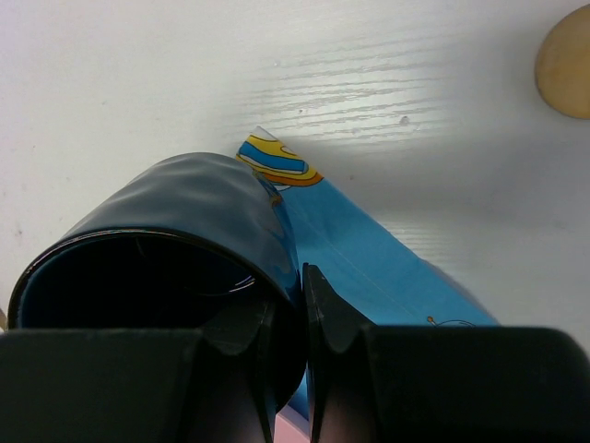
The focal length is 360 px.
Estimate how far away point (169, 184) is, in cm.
12.0
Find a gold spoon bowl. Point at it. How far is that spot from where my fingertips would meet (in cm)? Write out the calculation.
Where the fingertips would meet: at (291, 271), depth ≈ 14.9 cm
Gold spoon bowl: at (563, 65), depth ≈ 14.0 cm
Forward = object depth - fingertip depth = 14.0 - 14.9 = -0.9 cm
Right of the fingertips ≈ 10.6 cm
Down from the fingertips ≈ -8.1 cm
Total distance = √(forward² + right² + down²) = √((-0.9)² + 10.6² + (-8.1)²) = 13.4 cm
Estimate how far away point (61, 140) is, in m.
0.27
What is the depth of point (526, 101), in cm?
15.4
